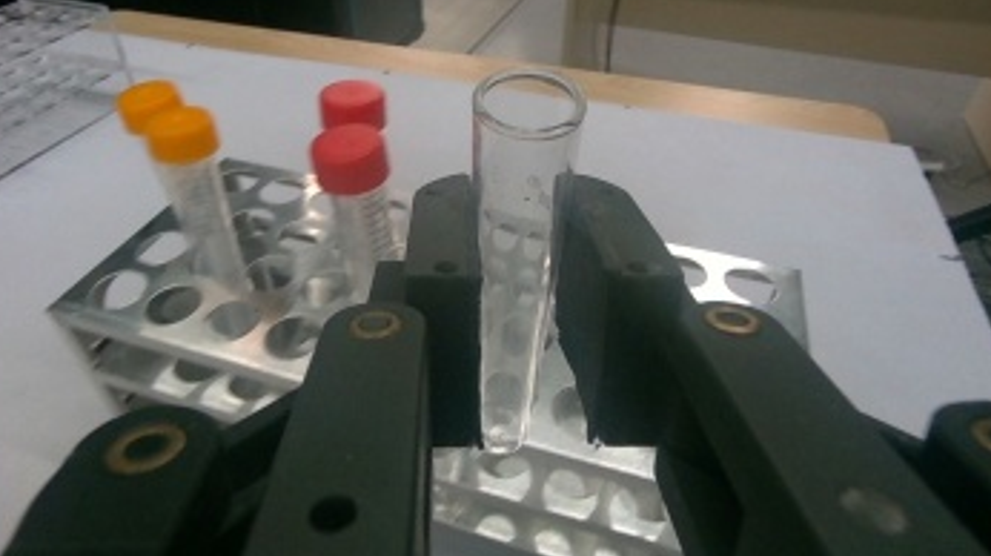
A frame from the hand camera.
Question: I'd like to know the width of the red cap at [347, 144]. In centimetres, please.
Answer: roughly 1.9 centimeters

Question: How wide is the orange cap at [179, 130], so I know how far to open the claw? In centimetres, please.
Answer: roughly 1.9 centimeters

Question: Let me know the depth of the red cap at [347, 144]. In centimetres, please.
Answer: roughly 16.7 centimeters

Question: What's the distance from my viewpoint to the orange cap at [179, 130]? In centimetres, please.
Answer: roughly 19.0 centimeters

